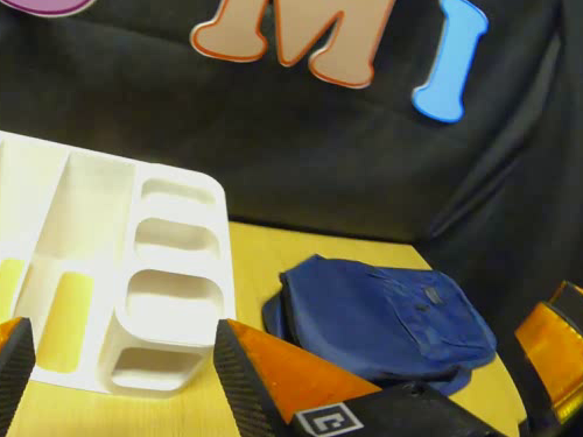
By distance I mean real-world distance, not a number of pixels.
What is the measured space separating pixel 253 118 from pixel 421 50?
36.5 centimetres

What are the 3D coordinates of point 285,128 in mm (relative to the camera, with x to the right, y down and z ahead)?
(-6, -169, 620)

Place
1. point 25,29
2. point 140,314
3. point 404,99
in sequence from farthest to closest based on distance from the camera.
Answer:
point 404,99 → point 25,29 → point 140,314

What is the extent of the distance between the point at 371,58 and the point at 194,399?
24.14 inches

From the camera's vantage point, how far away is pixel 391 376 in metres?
0.428

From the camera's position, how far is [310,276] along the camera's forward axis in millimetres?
549

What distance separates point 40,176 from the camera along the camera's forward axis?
34.9 centimetres

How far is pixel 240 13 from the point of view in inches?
17.09

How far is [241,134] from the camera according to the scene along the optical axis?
59.9 cm

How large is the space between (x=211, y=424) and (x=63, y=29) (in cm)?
57.8

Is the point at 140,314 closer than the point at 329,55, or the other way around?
the point at 140,314

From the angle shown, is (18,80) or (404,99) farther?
(404,99)

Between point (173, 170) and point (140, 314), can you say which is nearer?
point (140, 314)

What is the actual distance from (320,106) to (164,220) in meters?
0.389

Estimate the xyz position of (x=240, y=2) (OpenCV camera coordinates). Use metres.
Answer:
(-0.042, -0.323, 0.423)

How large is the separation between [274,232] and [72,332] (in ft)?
1.543

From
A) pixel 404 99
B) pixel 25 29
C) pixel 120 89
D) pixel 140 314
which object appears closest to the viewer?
pixel 140 314

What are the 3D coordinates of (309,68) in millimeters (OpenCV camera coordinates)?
(44, -259, 547)

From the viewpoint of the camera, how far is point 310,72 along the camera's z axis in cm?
55.5

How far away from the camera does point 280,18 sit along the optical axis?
1.520 ft

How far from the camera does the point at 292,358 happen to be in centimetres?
13.1

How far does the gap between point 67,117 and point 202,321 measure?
1.361ft

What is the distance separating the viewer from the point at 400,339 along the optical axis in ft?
1.634
